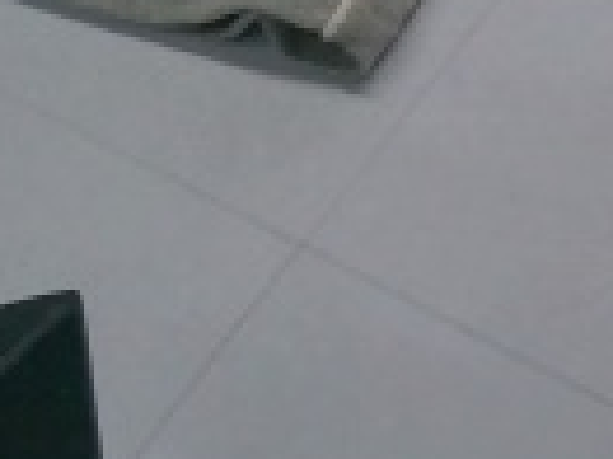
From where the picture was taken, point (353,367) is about 7.9 inches away.
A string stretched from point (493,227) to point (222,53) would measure 3.3 inches.
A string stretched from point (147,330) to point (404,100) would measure 3.0 inches.
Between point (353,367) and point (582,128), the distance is 2.9 inches.
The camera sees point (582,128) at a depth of 8.6 inches.
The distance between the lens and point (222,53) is 10.0 inches.
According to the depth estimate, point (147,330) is 8.5 inches from the camera.
